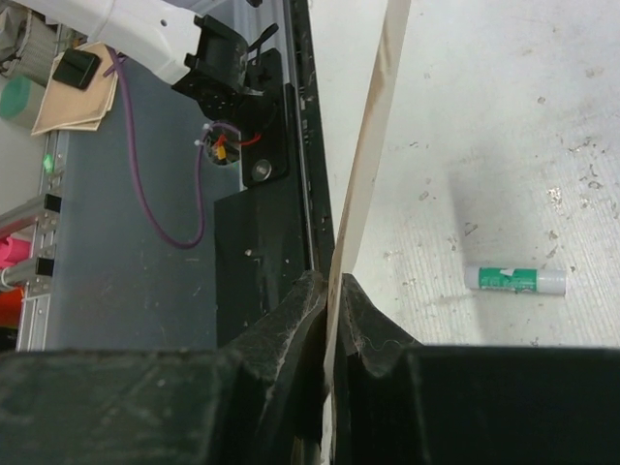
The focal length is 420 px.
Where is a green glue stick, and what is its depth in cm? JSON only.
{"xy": [518, 280], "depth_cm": 35.7}
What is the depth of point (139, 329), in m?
0.588
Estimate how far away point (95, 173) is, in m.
0.741
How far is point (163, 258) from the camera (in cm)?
60.1
